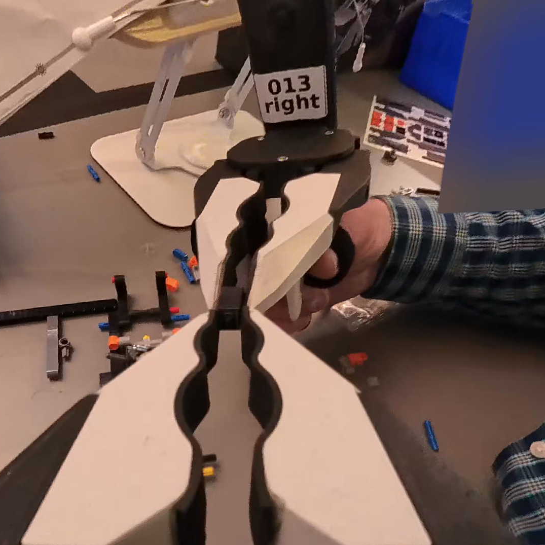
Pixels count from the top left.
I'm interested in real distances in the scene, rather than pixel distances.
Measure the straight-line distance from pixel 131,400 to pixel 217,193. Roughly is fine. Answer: 15 cm.
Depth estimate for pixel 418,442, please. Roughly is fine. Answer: 8 cm.
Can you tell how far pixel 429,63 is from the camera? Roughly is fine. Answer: 74 cm.
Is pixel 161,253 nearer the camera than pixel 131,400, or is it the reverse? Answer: Pixel 131,400.
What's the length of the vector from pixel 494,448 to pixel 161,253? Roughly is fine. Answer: 32 cm.
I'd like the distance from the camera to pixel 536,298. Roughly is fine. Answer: 36 cm.
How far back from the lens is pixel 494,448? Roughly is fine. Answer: 32 cm.
